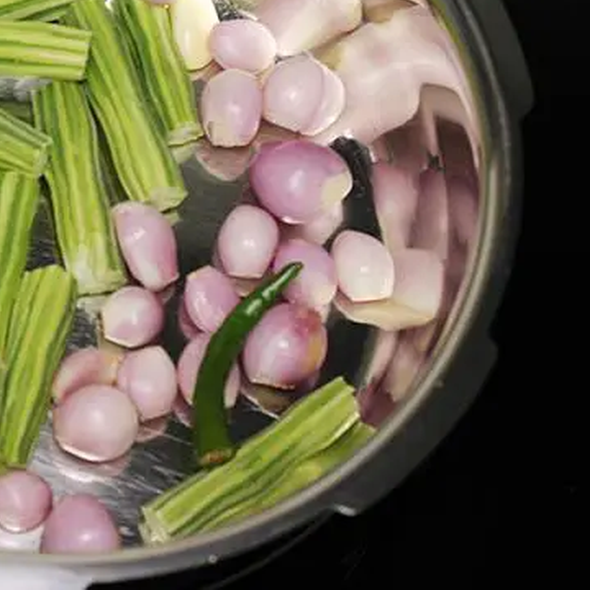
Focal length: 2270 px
Length of the green chili at (x=223, y=363) (longest side)? [cm] A rough figure will do.
Answer:
5
For my lab report, what is the width of the small round onion at (x=299, y=181)? [cm] A rough figure will do.
Answer:
2
How far from the camera would you say the small round onion at (x=299, y=181) is? [cm] A rough figure will do.
Answer:
56
